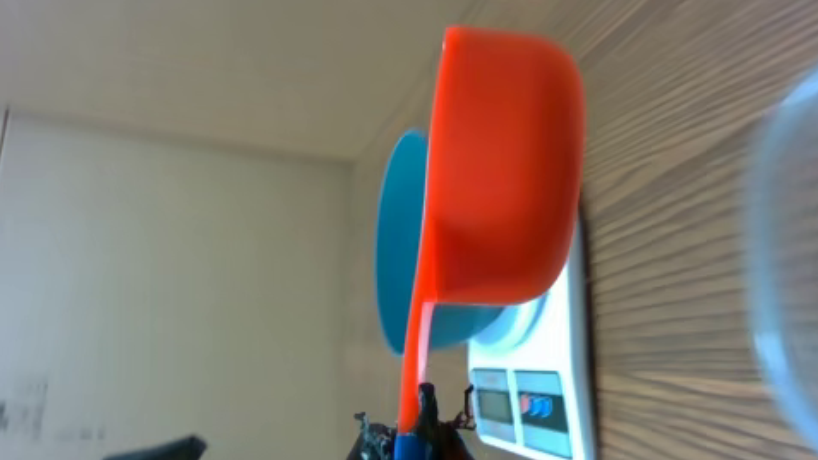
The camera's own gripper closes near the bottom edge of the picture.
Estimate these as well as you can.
the red-orange scoop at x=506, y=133 alignment move from the gripper's centerline - Right: 1 cm, up: 5 cm.
left or right from the jaws to the blue bowl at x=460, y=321 - Right.
fingertips to the small white scale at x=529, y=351 - 30 cm.
